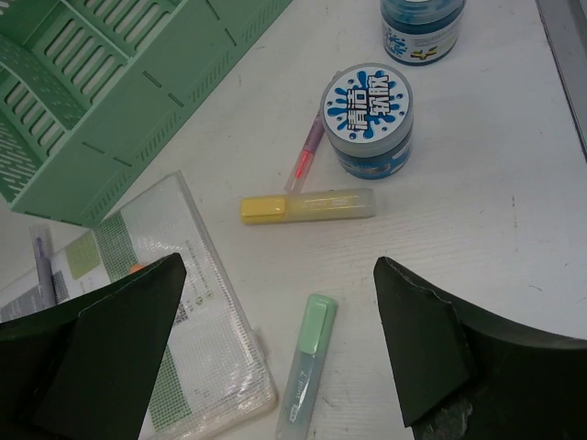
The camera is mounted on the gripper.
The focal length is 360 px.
[request] Plotting raw top-origin pixel (x, y) centers on a standard y-up chart, which point sits nearer the chart's top, the green highlighter seen at (x=307, y=376) or the yellow highlighter seen at (x=307, y=206)?
A. the green highlighter
B. the yellow highlighter
[reply] A
[request] Picture a shutter sliding up over the image from the bottom. Which gets covered first: the green highlighter seen at (x=307, y=376) or the yellow highlighter seen at (x=307, y=206)?
A. the green highlighter
B. the yellow highlighter
[reply] A
